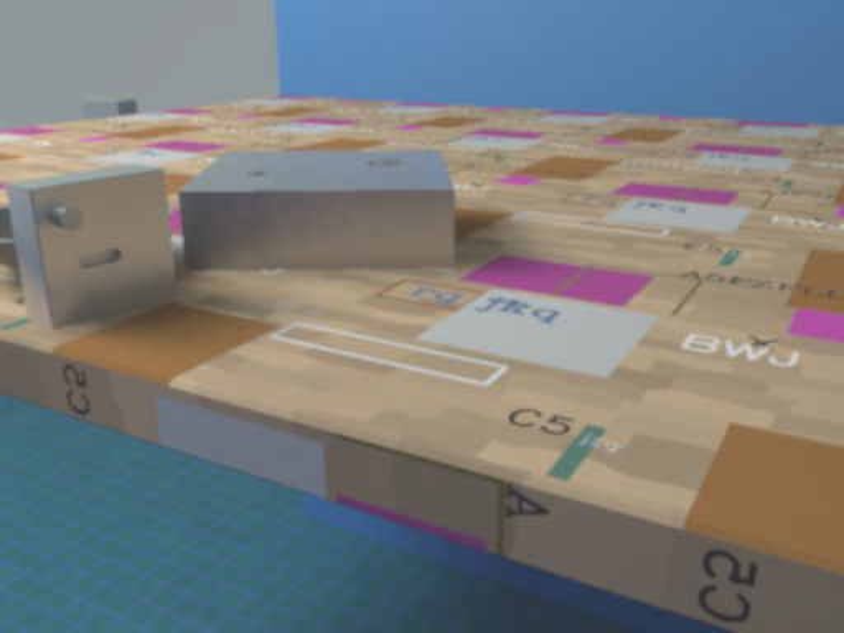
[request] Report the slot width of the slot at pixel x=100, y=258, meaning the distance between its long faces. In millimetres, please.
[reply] 6 mm
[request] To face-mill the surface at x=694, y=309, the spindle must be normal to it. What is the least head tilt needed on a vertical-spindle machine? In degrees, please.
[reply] 0 degrees
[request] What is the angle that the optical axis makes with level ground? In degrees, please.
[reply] 20 degrees
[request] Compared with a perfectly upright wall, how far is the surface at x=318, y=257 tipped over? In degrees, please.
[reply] 0 degrees
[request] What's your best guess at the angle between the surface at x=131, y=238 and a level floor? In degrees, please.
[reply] 90 degrees
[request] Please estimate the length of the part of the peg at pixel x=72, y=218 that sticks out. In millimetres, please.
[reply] 10 mm
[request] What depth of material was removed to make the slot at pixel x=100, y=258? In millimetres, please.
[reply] 4 mm
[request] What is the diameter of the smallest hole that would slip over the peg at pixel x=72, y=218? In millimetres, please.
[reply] 10 mm
